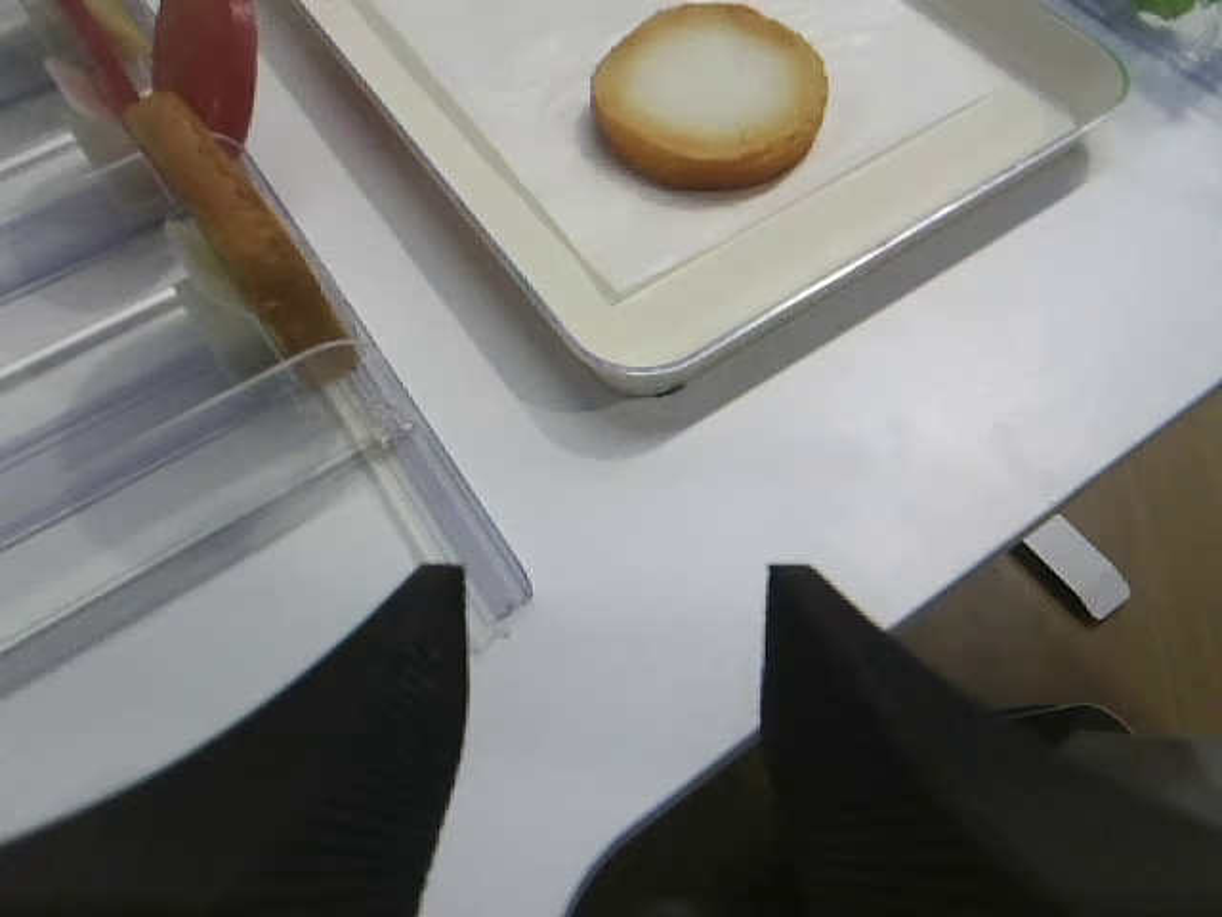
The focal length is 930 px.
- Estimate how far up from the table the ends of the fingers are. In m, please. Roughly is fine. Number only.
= 0.16
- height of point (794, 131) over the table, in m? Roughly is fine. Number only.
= 0.02
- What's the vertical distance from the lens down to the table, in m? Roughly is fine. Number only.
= 0.28
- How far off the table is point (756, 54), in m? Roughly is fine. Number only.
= 0.02
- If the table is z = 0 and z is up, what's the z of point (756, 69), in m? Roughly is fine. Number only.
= 0.02
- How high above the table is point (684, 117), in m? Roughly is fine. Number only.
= 0.02
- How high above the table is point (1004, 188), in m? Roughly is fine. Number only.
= 0.00
